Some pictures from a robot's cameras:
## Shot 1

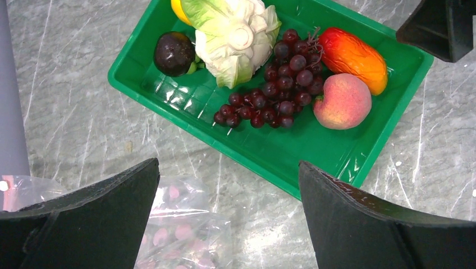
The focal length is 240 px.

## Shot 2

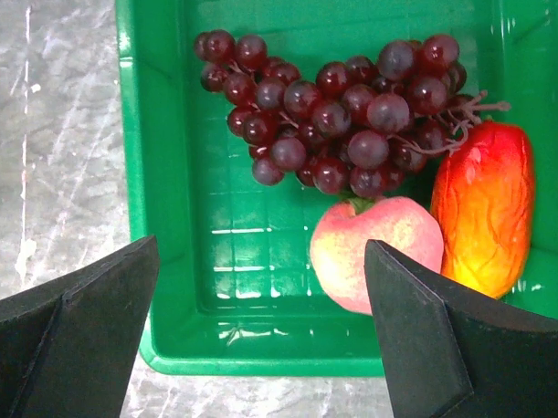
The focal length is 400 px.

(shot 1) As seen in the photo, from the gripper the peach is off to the right.
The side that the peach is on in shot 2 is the right.
